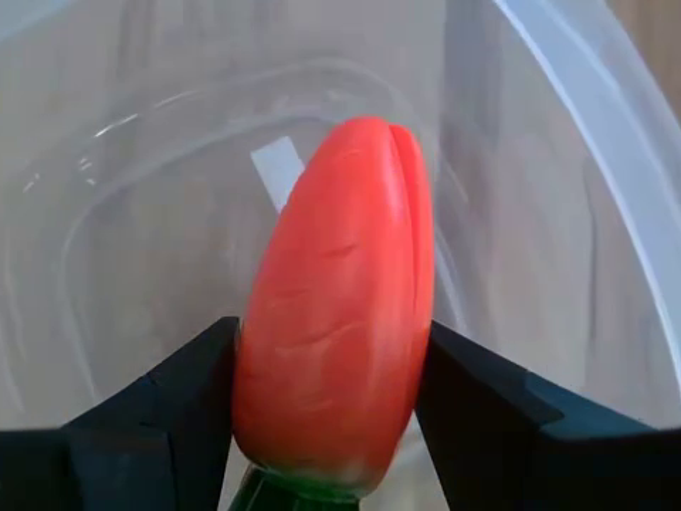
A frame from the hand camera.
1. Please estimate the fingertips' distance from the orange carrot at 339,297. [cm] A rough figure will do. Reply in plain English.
From the end effector fingertips to the orange carrot at 339,297 it is 3 cm.
